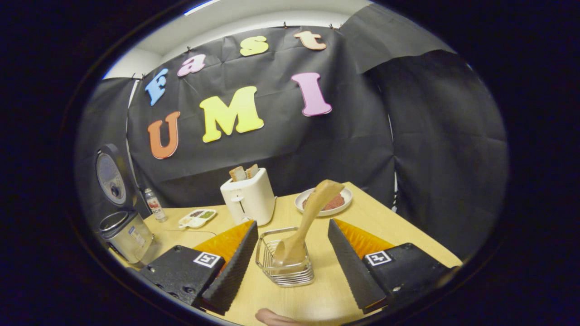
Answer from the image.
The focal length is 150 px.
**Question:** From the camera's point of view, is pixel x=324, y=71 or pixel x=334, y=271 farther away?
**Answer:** Pixel x=324, y=71

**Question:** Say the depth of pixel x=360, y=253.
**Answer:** 0.078 metres

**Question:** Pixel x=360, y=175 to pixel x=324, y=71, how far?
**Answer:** 0.770 metres

